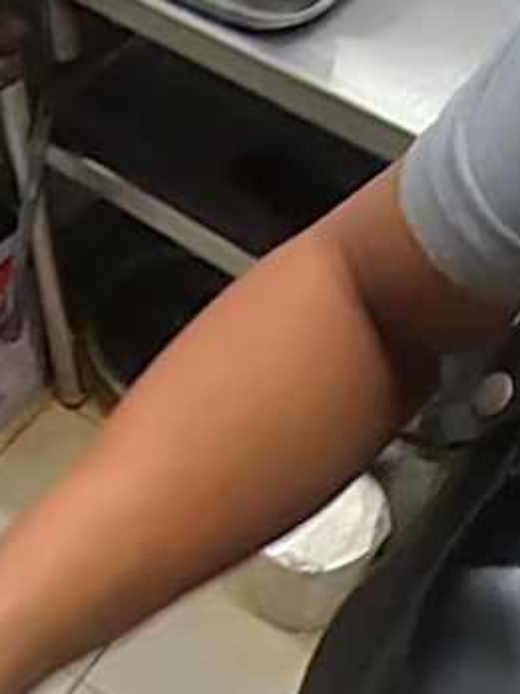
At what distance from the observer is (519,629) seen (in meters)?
0.321

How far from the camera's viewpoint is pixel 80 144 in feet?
3.914

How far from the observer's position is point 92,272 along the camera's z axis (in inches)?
63.22

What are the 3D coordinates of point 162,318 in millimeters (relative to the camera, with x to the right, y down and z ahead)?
(-148, -45, 1696)

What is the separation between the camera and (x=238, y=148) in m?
1.229

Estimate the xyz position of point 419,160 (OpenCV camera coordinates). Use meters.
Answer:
(0.057, -0.067, 0.401)

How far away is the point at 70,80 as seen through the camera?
131.4 cm

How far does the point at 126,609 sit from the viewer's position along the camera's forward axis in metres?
0.422

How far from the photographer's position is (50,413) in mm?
1671

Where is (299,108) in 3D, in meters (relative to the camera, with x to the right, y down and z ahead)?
(0.032, -0.190, 0.886)

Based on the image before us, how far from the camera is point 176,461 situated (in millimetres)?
415

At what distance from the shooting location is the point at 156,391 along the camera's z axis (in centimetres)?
42.5

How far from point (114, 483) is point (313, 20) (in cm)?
58.2
